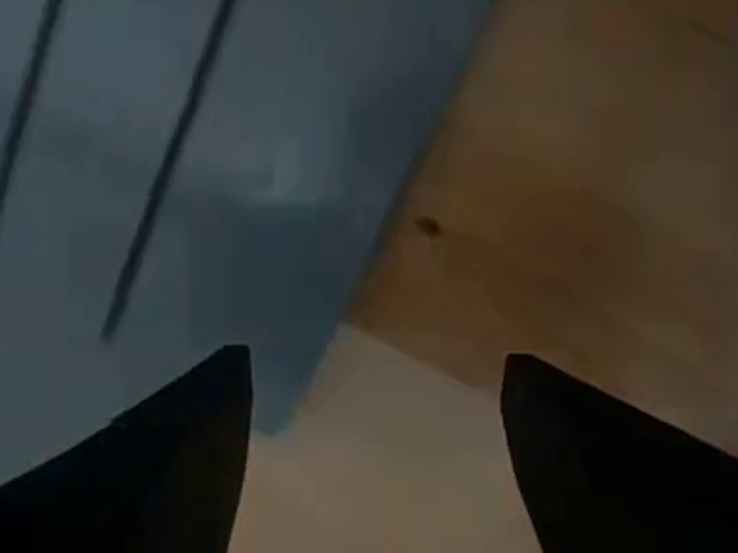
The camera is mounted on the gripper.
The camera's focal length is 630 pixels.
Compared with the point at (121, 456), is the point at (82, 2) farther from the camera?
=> yes
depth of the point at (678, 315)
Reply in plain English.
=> The camera is separated from the point at (678, 315) by 11.9 cm.
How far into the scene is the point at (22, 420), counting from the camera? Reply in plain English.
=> The camera is separated from the point at (22, 420) by 13.7 cm.
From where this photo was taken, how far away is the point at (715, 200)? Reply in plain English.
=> Looking through the camera, the point at (715, 200) is about 11.4 cm away.
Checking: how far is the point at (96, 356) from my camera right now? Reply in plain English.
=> Measured from the camera, the point at (96, 356) is 13.2 cm away.
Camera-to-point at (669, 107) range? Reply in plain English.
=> Measured from the camera, the point at (669, 107) is 11.1 cm away.
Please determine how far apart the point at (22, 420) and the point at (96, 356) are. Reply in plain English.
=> A straight line from the point at (22, 420) to the point at (96, 356) would be 2.6 cm long.
